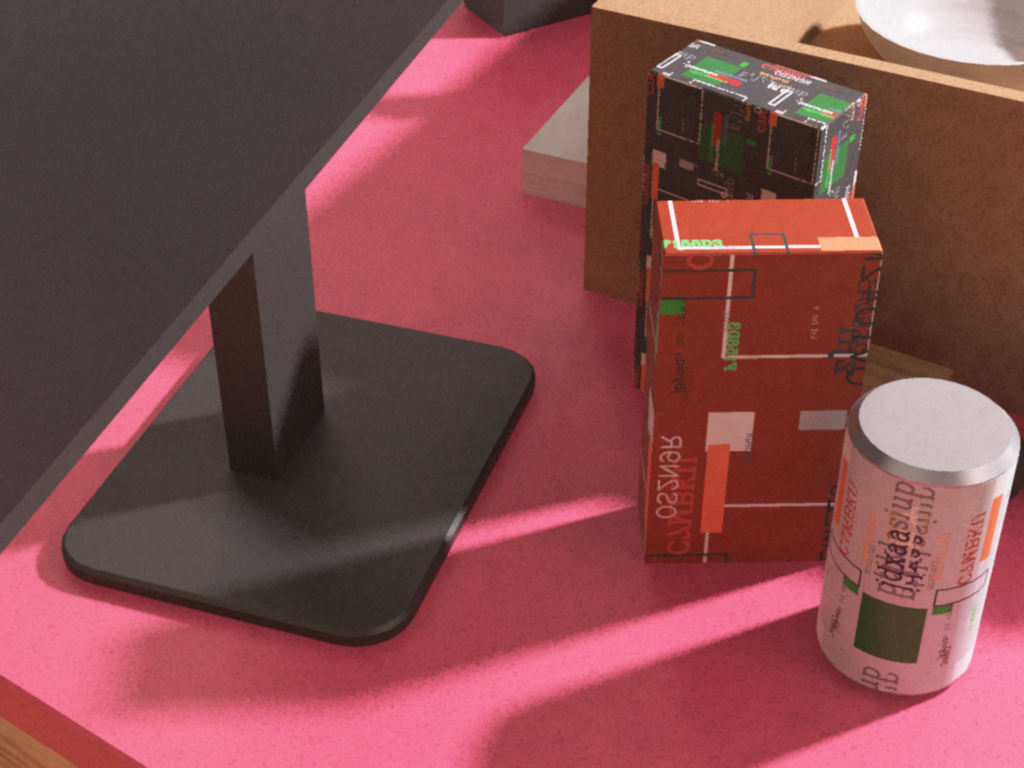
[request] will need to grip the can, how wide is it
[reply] Around 6.4 centimetres.
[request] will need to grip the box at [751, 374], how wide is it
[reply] Around 9.0 centimetres.
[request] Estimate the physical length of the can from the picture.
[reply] Around 13.2 centimetres.
